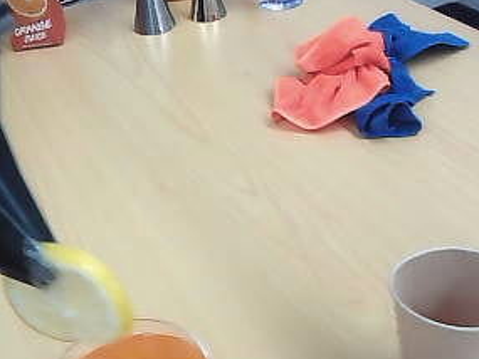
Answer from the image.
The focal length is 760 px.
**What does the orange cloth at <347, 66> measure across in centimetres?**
13.0 cm

